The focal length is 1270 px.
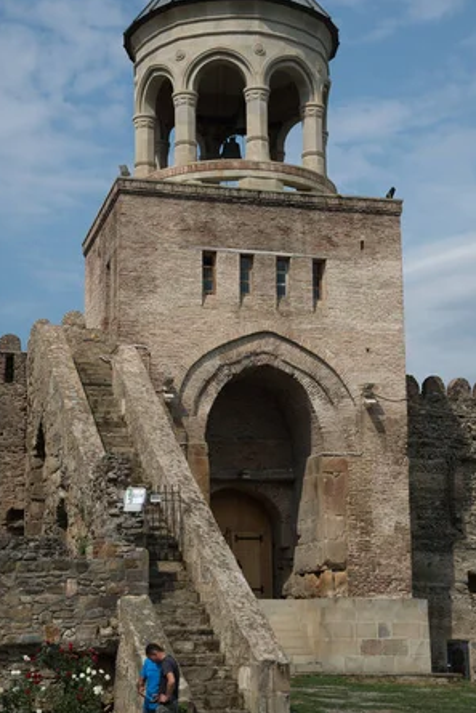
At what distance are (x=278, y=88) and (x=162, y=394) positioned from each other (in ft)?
27.5

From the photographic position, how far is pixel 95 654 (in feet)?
49.8

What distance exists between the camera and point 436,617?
2714cm

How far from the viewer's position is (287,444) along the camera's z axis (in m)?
25.3

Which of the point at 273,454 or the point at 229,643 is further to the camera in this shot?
the point at 273,454

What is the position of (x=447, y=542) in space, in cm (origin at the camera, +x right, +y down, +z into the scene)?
(457, 405, 2775)

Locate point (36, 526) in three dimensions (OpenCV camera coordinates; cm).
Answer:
(-379, 319, 2374)

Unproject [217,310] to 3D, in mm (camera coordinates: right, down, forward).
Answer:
(-386, -861, 23440)

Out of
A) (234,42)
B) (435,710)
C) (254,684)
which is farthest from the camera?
(234,42)

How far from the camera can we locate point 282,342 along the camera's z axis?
77.8 ft

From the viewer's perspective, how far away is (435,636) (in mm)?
27130

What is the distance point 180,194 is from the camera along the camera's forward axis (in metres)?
23.6

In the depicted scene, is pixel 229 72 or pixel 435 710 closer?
pixel 435 710

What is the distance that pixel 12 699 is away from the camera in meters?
13.8

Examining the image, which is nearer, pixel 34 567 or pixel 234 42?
pixel 34 567

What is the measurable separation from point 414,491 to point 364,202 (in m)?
6.69

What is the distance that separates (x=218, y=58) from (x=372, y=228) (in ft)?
14.9

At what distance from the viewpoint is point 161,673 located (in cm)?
1242

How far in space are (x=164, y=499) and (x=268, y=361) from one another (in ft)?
20.2

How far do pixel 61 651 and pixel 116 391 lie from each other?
7.13 meters

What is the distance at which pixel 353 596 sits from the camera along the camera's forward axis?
23.0 m

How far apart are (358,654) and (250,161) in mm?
9493

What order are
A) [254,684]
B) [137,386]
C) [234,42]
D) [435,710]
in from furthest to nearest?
1. [234,42]
2. [137,386]
3. [435,710]
4. [254,684]
